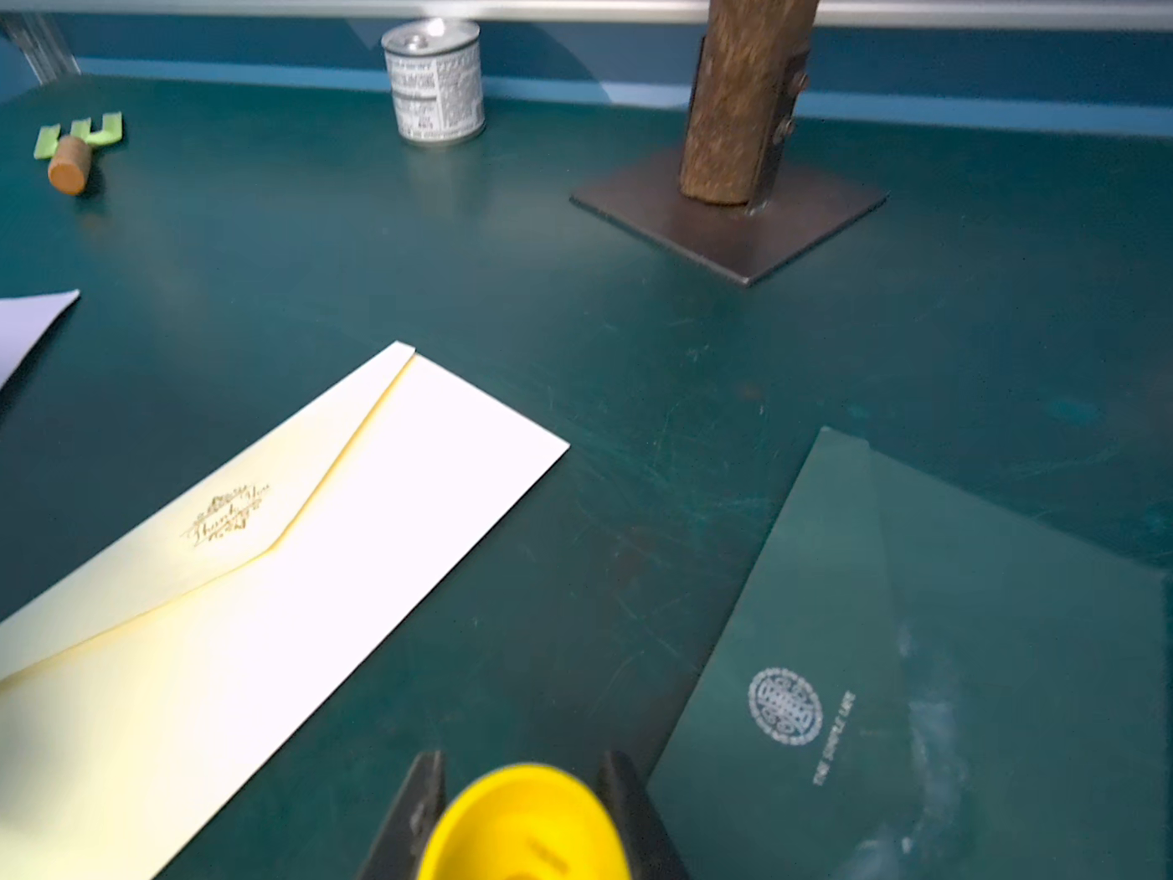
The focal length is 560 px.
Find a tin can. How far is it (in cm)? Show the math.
Position in the image: (433, 50)
Opposite edges: (391, 88), (480, 74)
Span in the image = sqrt((480 - 391)^2 + (88 - 74)^2) = 90 px
True span ≈ 7.3 cm
Depth = focal length * true span / span in the image = 560 * 7.3 / 90 = 45.4 cm
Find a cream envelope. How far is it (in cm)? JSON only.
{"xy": [98, 723], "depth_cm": 17.8}
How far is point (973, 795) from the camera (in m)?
0.155
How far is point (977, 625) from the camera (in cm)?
18.5
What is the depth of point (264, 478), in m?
0.241
